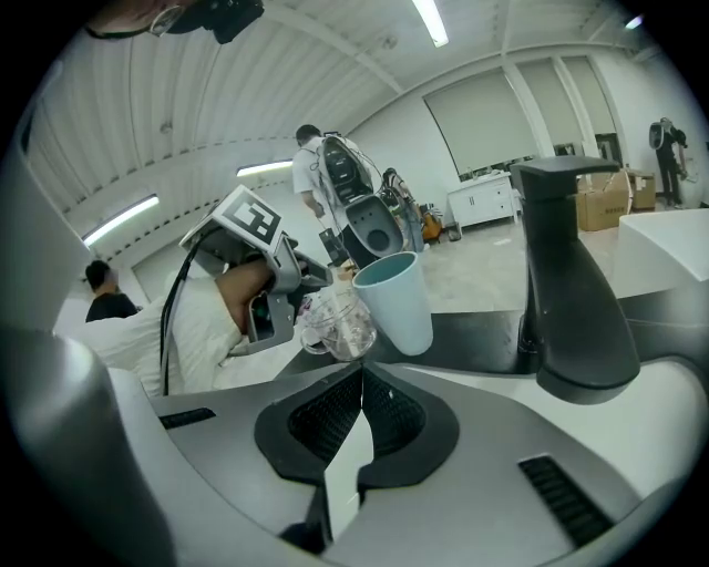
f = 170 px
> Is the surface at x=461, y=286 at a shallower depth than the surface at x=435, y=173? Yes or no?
Yes
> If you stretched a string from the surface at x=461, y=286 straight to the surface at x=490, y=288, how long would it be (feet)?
0.9
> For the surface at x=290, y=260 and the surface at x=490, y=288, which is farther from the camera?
surface at x=490, y=288
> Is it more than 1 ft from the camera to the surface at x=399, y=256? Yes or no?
No
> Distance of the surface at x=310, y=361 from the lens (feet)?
1.0
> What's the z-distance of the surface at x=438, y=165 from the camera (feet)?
8.3
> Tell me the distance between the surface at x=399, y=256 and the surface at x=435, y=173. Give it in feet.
11.1
